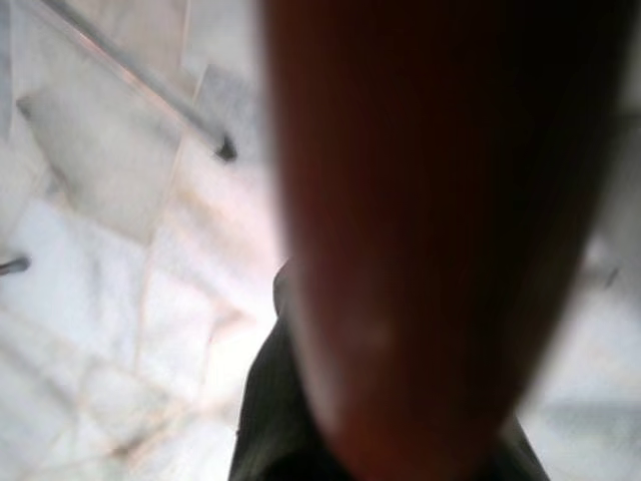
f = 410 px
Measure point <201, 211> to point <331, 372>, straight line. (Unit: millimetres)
About 594 mm

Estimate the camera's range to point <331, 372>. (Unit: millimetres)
About 72 mm

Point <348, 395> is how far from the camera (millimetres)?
About 68 mm

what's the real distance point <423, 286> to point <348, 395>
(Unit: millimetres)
About 37 mm

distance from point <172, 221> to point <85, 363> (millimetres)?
About 381 mm

